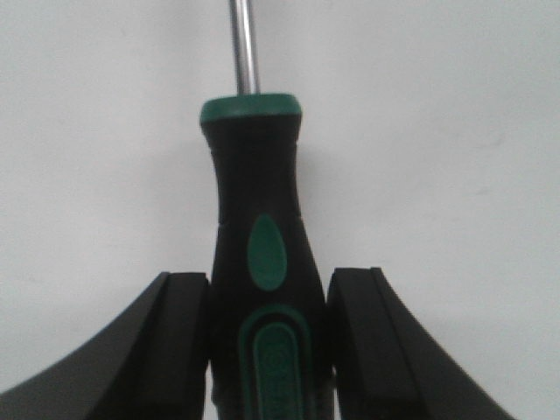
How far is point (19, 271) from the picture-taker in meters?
0.159

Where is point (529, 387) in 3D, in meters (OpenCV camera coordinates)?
(0.093, 0.071, 0.157)

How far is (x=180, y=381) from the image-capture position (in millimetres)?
73

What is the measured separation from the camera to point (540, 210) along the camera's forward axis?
159 millimetres

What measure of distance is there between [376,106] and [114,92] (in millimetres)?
97

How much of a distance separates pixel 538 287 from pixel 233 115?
13.1cm

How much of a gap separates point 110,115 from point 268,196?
8.7 cm

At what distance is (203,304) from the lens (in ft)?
0.311

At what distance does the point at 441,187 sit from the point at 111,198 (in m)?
0.120

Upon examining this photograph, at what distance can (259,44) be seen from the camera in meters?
0.159

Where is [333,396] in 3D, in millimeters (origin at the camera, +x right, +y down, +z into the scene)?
(14, 47, 100)

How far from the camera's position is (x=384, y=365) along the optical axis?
7.3 cm

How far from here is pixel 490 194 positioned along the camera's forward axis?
0.520ft

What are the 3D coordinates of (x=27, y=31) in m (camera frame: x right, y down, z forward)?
(-0.090, -0.059, 0.161)

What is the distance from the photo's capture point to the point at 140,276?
158 mm

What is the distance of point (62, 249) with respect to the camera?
6.26 inches

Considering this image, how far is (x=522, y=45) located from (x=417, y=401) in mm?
145

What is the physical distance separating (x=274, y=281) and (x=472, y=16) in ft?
0.419
